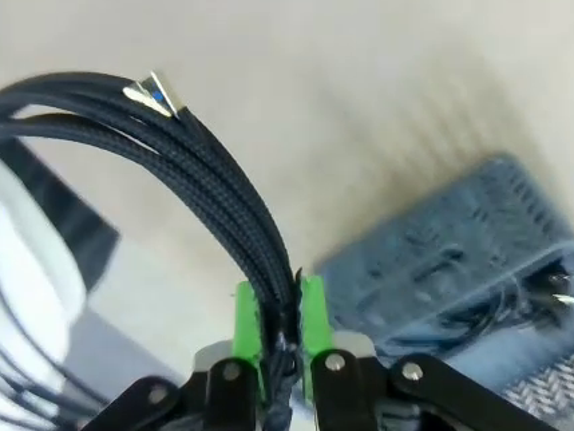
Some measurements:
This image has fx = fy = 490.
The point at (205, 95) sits 32.7 centimeters from the camera.
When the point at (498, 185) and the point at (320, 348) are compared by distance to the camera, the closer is the point at (320, 348).
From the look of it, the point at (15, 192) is 36.4 centimeters from the camera.
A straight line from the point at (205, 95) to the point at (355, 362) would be 25.9 centimeters long.
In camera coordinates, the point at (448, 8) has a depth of 27.8 centimeters.
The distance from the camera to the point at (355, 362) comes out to 10.6 centimeters.
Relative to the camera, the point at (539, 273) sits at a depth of 35.1 centimeters.
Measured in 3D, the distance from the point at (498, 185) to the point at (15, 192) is 37.6 centimeters.
